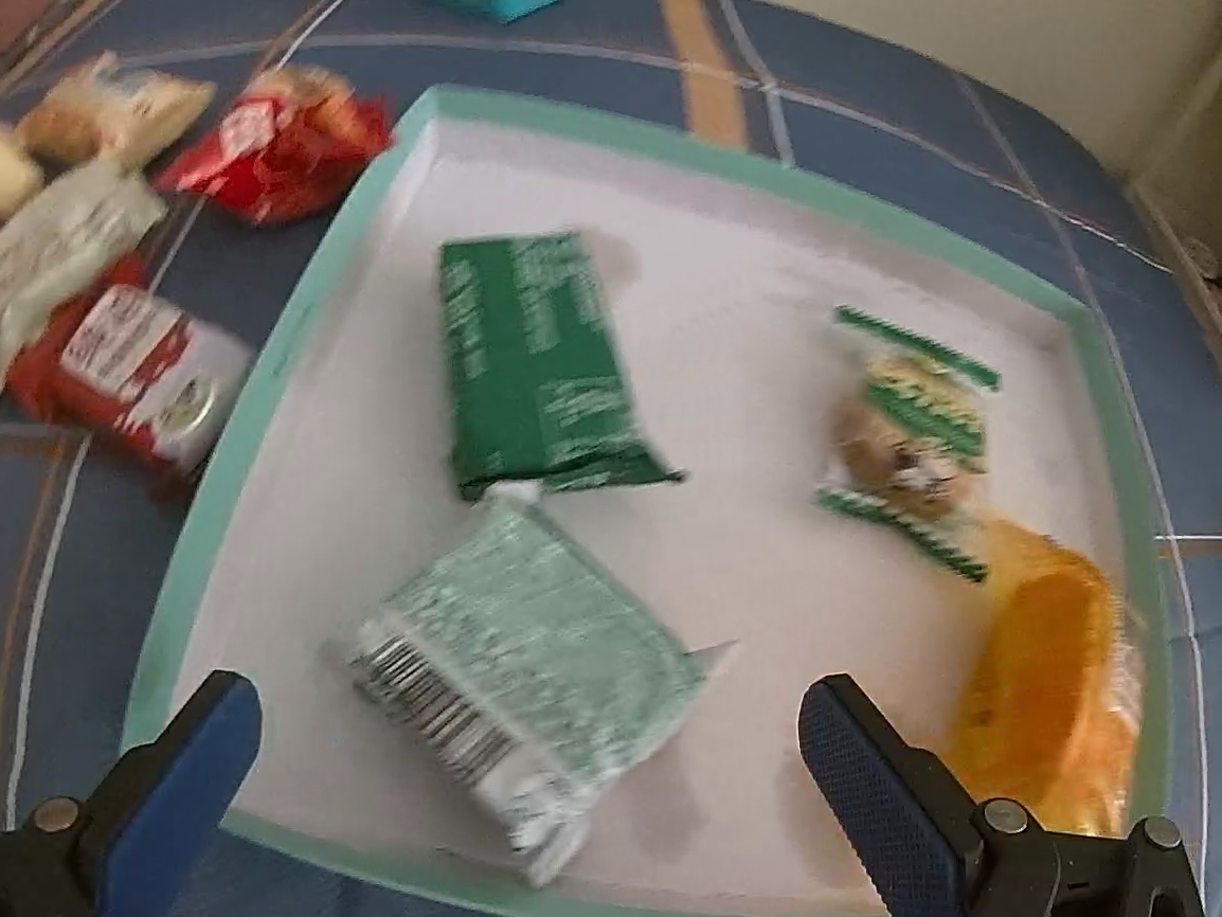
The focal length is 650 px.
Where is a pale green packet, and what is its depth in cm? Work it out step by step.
Location: (539, 682)
Edge pixels: (444, 767), (605, 572)
Apparent size = √((605 − 444)² + (767 − 572)²) = 253 px
Real size ≈ 5.1 cm
Distance from the camera = focal length × real size ÷ apparent size = 650 × 5.1 ÷ 253 = 13.1 cm
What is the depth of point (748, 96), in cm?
26.6
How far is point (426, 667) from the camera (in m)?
0.125
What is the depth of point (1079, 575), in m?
0.133
